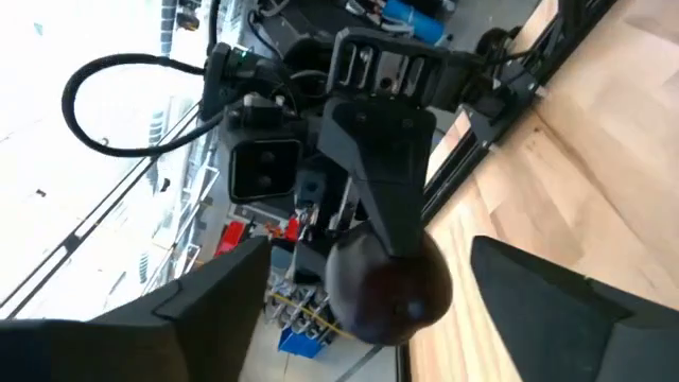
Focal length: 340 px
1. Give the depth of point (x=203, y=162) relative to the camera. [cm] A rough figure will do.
The camera is 573 centimeters from point (x=203, y=162).
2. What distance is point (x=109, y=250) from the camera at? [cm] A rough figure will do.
About 432 centimeters.
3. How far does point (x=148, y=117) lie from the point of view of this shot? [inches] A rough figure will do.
165 inches, roughly.
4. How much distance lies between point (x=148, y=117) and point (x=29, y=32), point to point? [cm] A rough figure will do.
approx 139 centimeters
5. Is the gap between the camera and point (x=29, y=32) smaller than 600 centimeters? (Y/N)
Y
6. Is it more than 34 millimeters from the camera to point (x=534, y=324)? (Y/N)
Y
